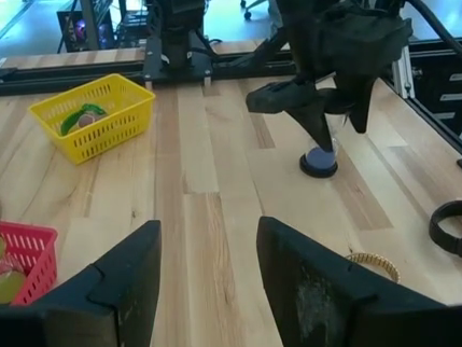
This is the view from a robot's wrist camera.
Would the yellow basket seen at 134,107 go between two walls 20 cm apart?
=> Yes.
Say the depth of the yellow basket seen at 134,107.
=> 481 mm.
